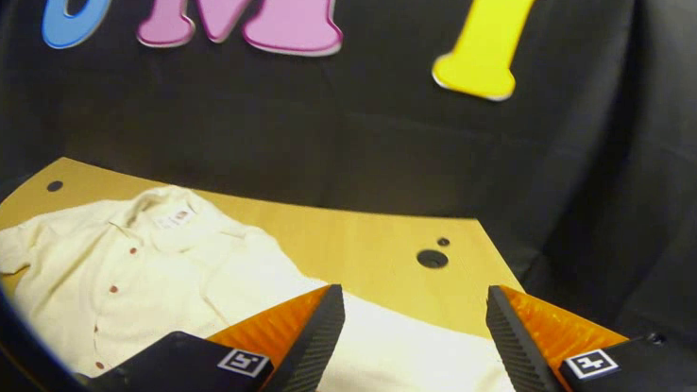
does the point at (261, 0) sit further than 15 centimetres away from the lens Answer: Yes.
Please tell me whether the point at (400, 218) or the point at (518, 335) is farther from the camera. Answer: The point at (400, 218).
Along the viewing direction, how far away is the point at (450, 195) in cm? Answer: Around 63.4 centimetres.
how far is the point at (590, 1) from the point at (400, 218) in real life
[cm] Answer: Around 68.4 centimetres.
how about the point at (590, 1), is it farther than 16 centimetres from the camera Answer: Yes.
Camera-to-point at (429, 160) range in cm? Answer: Around 57.8 centimetres.
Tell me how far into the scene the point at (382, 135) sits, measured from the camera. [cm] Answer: Around 54.3 centimetres.
